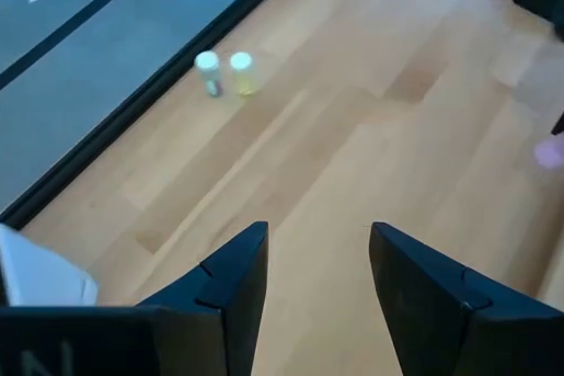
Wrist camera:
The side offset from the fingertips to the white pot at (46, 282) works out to 219 millimeters to the left.
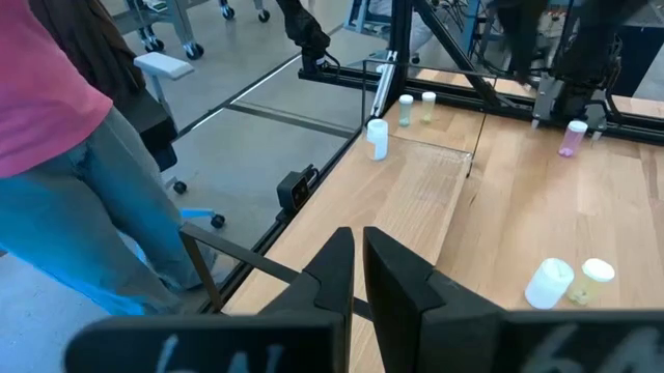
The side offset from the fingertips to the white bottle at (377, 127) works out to 62 millimeters to the right.
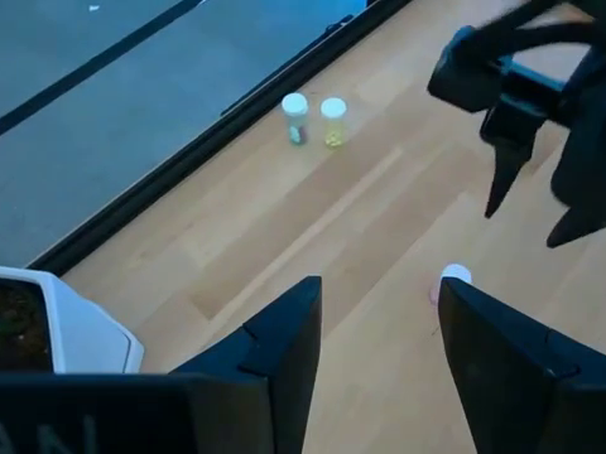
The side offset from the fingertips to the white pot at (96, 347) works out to 199 millimeters to the left.
